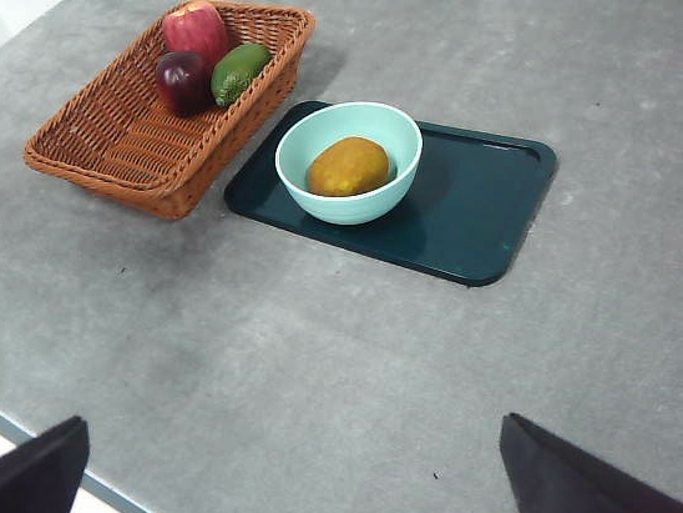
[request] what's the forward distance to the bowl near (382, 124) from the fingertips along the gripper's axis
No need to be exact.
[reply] about 401 mm
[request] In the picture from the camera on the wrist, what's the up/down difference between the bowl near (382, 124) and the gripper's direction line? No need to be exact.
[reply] up by 36 mm
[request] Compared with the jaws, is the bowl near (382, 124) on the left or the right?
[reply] right
